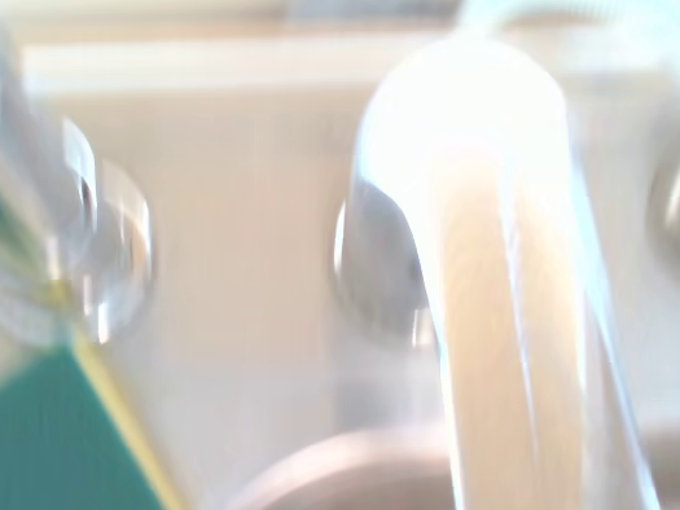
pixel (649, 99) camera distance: 27.5 centimetres
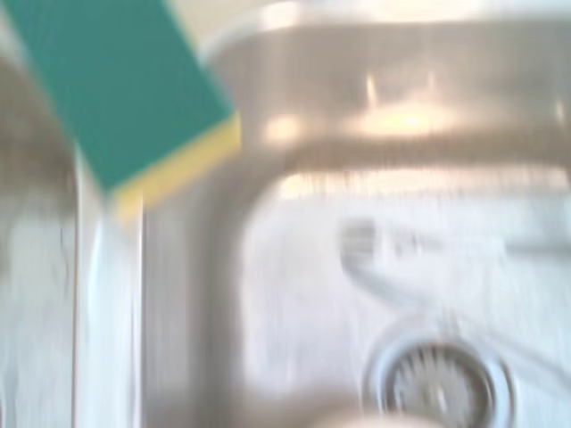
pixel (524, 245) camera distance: 43.6 centimetres
